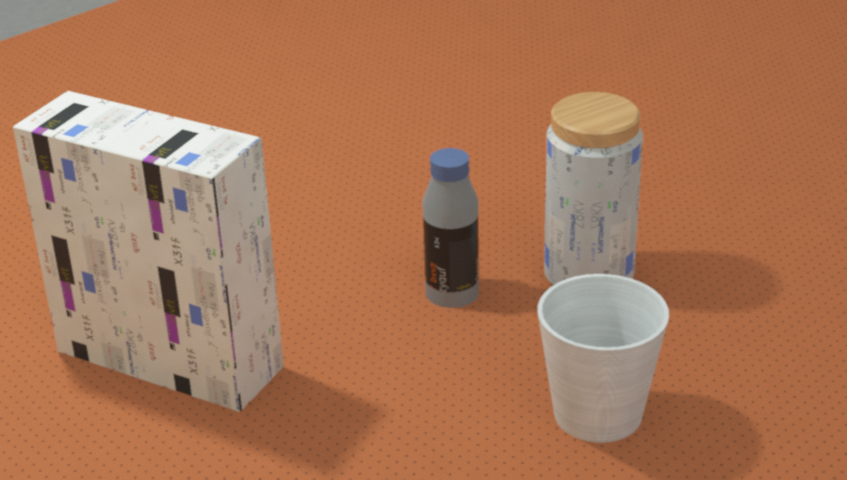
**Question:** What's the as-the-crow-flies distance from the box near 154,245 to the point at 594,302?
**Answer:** Roughly 0.316 m.

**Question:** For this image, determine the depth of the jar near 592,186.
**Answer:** I'd say 1.129 m.

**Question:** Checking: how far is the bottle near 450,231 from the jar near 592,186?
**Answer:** Looks like 0.115 m.

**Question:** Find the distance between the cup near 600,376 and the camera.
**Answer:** 0.999 m from the camera.

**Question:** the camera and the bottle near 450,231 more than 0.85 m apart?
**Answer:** Yes.

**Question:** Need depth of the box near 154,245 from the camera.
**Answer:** The box near 154,245 sits about 1.034 m away.

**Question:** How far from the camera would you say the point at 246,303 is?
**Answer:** 1.052 m from the camera.

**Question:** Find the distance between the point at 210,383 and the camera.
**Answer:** Maybe 1.081 m.

